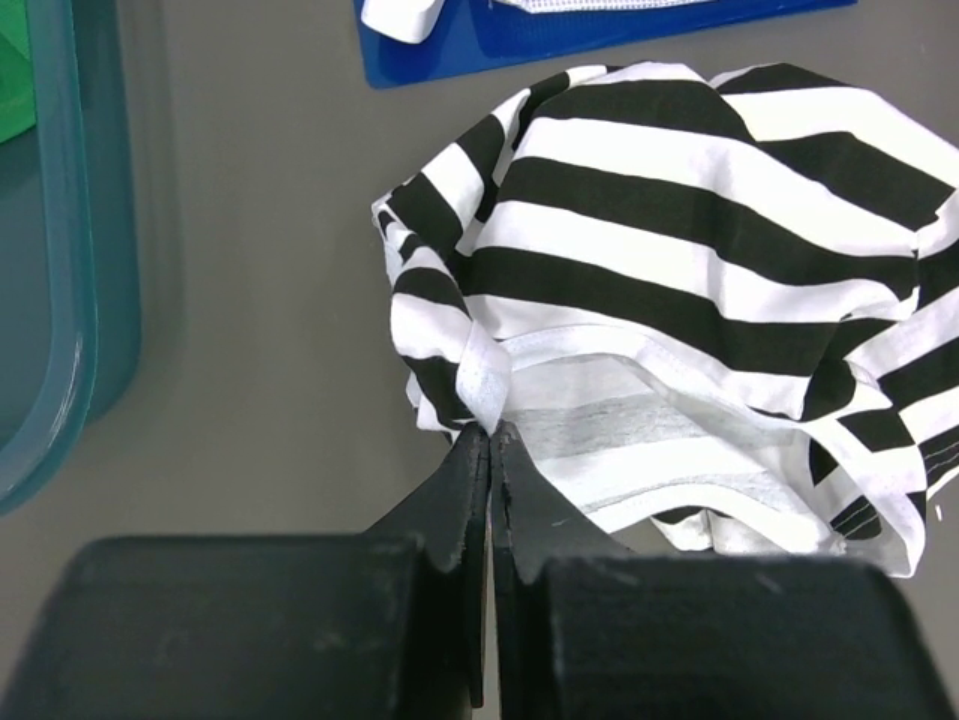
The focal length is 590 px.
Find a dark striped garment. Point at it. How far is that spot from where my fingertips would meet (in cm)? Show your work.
Where the fingertips would meet: at (490, 436), depth ≈ 14.9 cm
Dark striped garment: at (681, 273), depth ≈ 21.4 cm
Forward = object depth − fingertip depth = 21.4 − 14.9 = 6.5 cm
Right of the fingertips ≈ 7.0 cm
Down from the fingertips ≈ -5.1 cm
Total distance = √(forward² + right² + down²) = √(6.5² + 7.0² + (-5.1)²) = 10.8 cm
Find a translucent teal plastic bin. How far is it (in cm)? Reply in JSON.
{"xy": [68, 239], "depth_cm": 21.1}
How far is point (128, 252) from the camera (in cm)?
28.7
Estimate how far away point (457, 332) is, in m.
0.138
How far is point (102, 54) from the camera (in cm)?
29.1
